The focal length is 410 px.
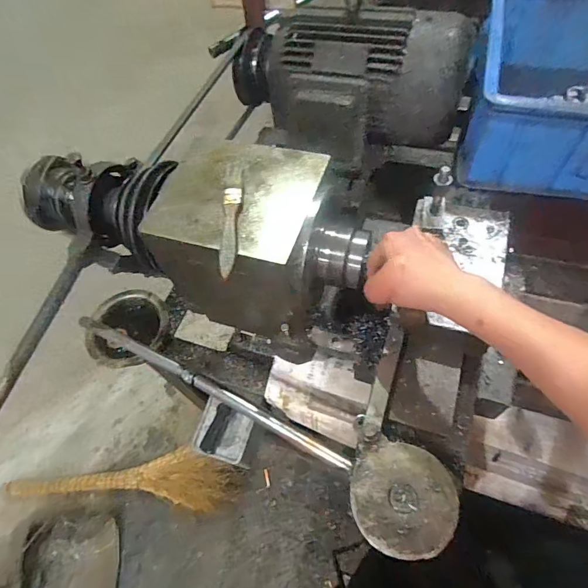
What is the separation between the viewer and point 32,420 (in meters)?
1.44

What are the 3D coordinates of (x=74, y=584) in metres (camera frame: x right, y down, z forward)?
(-0.634, 0.837, 1.182)

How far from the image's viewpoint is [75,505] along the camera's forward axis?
1286mm

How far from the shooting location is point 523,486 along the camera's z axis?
1.752 feet

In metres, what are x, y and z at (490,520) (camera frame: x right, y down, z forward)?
(0.272, 0.314, 0.568)

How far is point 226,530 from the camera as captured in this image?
1.21m

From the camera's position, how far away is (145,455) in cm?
129.8

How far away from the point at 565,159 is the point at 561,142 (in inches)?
1.17

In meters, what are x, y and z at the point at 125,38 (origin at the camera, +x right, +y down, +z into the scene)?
(-0.759, -1.150, 1.848)

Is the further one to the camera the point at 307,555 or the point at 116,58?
the point at 116,58

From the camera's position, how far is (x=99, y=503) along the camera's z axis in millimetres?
1285

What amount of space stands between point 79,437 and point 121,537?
36.9 centimetres

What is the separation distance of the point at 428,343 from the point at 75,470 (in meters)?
1.33

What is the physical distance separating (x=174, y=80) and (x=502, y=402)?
82.62 inches

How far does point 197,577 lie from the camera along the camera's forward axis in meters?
1.17

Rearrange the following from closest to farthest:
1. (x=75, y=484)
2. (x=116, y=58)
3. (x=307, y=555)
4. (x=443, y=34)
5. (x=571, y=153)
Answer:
(x=571, y=153) → (x=443, y=34) → (x=307, y=555) → (x=75, y=484) → (x=116, y=58)

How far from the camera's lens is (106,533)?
1242mm

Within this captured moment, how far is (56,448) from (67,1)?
1.66m

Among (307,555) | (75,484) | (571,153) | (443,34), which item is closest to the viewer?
(571,153)

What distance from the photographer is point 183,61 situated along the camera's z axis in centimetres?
204.6

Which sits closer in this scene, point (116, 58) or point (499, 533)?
point (499, 533)

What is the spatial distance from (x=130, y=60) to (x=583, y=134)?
1.93 m

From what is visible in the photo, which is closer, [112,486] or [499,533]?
[499,533]
